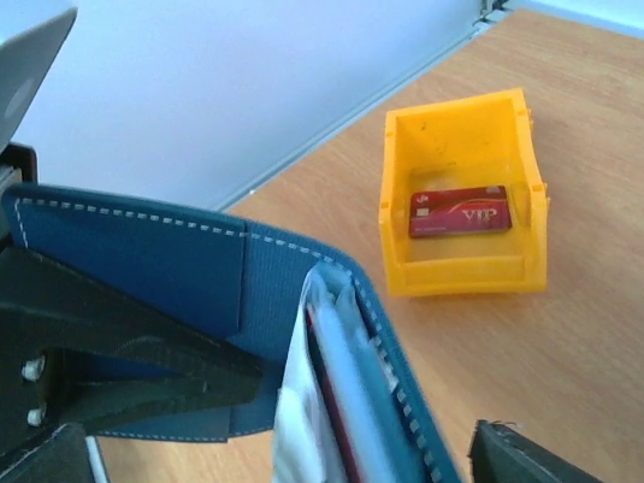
Measured horizontally, which side edge of the photo is a longer distance from the yellow bin at pixel (468,142): left or right? left
Were the yellow bin at pixel (468,142) exchanged with an item placed at the very middle of the picture, in which direction, left or right, would the item be carried? right
